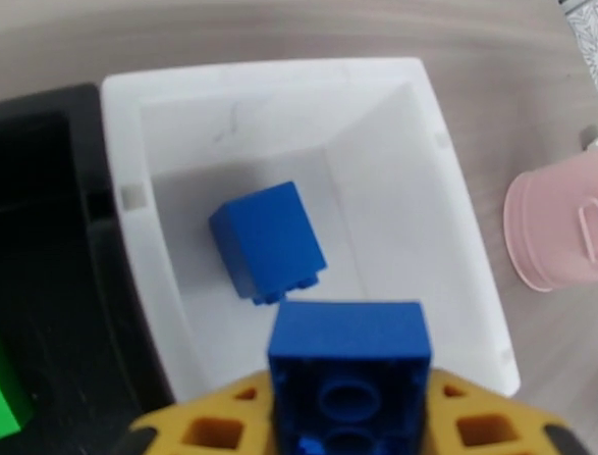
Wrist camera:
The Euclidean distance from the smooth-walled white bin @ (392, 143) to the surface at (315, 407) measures 117 mm.
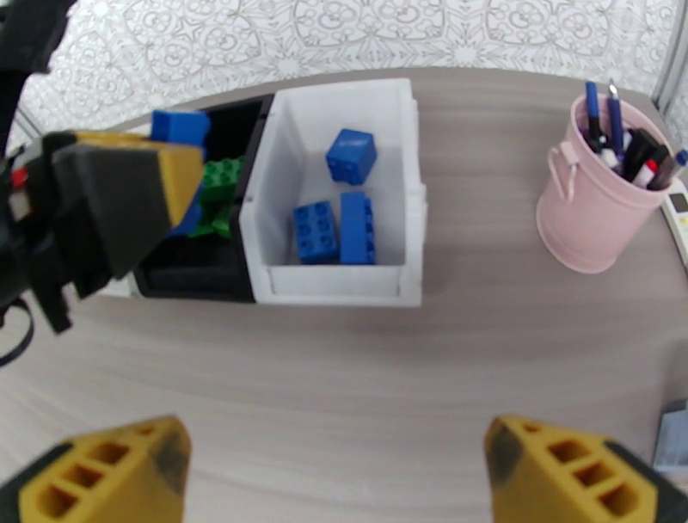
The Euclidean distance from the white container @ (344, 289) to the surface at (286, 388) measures 88 mm.
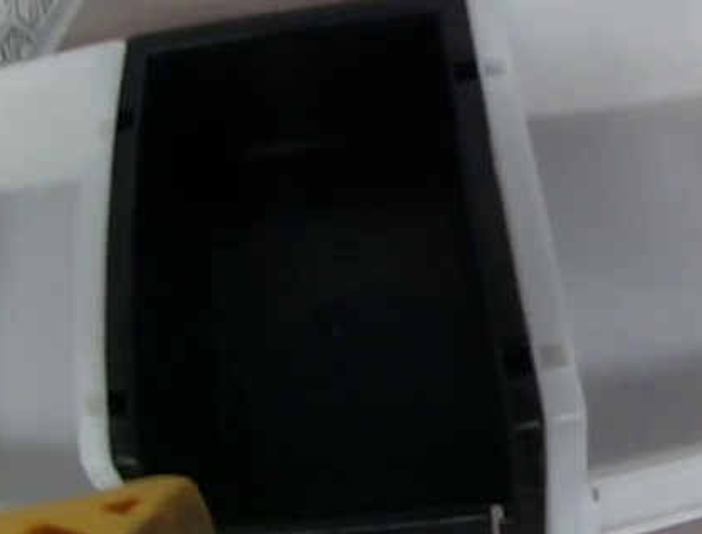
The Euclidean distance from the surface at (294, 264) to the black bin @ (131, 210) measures 87 mm.
